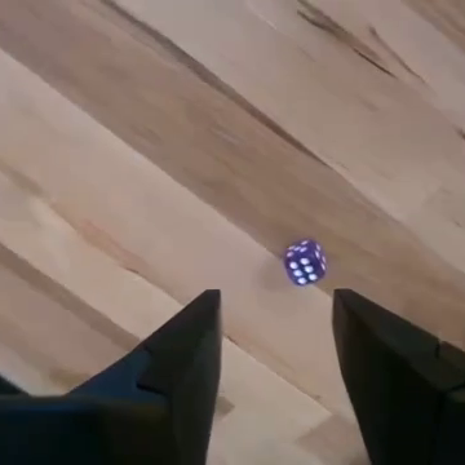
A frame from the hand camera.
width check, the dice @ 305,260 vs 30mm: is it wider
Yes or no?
No.
